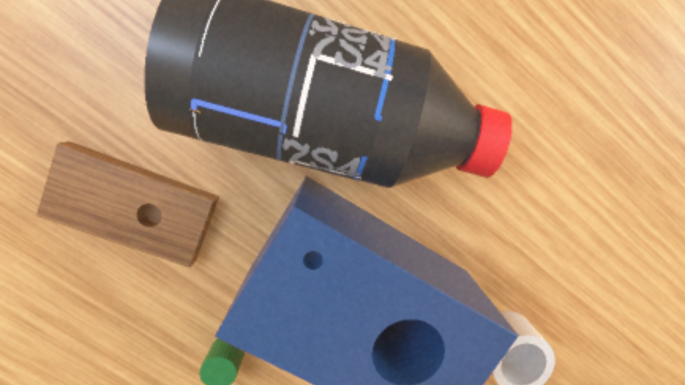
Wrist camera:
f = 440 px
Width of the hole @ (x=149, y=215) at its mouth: 1 cm
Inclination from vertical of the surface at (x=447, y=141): 56 deg
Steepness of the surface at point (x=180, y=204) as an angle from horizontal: 0 deg
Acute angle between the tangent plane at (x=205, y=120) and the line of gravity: 49 deg
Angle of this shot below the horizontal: 79 deg
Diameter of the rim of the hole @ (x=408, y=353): 3 cm
